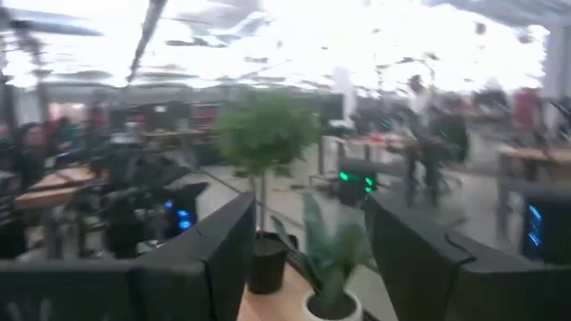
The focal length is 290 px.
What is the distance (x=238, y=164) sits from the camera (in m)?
0.570

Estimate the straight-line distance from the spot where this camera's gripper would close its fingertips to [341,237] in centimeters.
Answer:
36.4

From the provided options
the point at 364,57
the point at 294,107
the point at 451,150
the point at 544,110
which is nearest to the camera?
the point at 294,107

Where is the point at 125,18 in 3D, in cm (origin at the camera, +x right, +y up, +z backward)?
(-215.4, 190.6, -387.2)

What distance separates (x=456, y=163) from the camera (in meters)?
3.825

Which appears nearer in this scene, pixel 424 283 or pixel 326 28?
pixel 424 283

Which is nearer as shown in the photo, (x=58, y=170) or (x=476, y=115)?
(x=58, y=170)

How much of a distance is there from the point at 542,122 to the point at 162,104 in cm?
483.6

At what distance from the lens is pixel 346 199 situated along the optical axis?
3.774 m

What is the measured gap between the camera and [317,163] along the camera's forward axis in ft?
14.378

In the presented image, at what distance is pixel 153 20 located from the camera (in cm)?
402.3

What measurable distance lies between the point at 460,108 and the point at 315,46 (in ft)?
7.260

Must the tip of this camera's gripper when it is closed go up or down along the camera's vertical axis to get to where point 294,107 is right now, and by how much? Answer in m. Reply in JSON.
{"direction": "up", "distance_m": 0.118}

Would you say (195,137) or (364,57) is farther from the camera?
(195,137)

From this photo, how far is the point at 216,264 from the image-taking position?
2.50 inches

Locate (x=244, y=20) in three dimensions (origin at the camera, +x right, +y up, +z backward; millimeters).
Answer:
(-616, 2092, -4327)

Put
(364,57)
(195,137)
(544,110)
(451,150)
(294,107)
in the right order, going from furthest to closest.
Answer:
(195,137)
(364,57)
(451,150)
(544,110)
(294,107)

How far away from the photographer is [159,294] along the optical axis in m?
0.041

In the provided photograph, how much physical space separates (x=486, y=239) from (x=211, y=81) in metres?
4.009

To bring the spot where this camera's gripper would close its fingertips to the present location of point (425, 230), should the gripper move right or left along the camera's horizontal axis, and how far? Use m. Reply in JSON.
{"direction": "right", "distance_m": 0.024}

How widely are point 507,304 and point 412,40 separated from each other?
460.5 cm

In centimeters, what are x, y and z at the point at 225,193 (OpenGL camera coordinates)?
(-90.4, -51.9, -438.6)

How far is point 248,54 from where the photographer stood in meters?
4.407

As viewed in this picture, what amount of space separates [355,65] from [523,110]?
221.4cm

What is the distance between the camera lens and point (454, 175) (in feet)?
13.322

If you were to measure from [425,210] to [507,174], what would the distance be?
40.44 inches

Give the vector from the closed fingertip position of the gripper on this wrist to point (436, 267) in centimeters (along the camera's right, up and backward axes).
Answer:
(2.4, -0.6, 4.3)
